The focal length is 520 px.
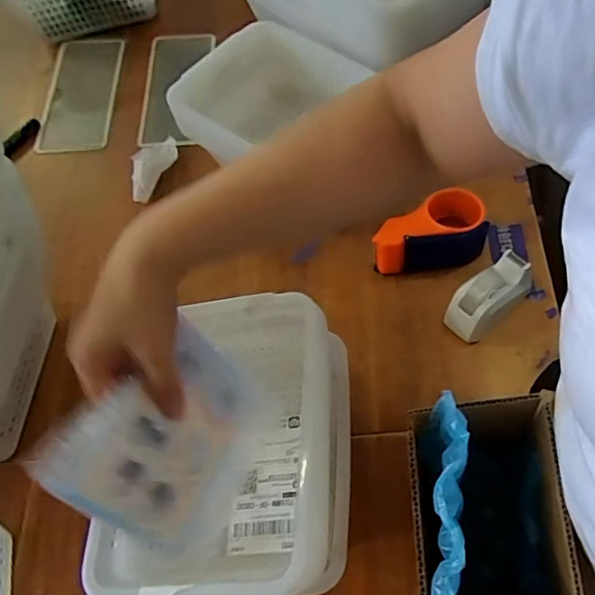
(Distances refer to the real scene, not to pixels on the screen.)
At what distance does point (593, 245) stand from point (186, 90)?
0.622m

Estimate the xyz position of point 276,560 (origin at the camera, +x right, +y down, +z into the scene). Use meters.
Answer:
(-0.016, 0.239, 0.454)

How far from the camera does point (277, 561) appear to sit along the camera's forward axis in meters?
0.452

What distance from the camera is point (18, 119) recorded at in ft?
3.201

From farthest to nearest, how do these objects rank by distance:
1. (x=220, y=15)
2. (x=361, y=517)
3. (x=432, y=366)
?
1. (x=220, y=15)
2. (x=432, y=366)
3. (x=361, y=517)

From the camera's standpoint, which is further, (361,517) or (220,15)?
(220,15)

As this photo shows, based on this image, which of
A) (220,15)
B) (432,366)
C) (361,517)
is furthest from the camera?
(220,15)

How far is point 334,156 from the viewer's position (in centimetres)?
36.3

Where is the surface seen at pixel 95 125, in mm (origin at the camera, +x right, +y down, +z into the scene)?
(-298, -257, 945)

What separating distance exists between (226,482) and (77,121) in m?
0.668

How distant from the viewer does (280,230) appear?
396 mm

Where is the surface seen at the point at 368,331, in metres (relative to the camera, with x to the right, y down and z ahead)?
(0.096, 0.047, 0.657)

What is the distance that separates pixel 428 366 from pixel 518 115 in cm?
38.7

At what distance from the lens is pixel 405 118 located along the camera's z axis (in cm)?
34.9

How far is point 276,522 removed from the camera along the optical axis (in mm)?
474

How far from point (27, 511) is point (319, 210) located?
46.6 centimetres

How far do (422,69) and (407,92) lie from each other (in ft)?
0.050

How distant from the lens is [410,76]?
334mm

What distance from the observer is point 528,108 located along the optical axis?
0.270 meters

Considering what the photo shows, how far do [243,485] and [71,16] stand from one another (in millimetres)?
848

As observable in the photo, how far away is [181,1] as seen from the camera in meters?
1.060
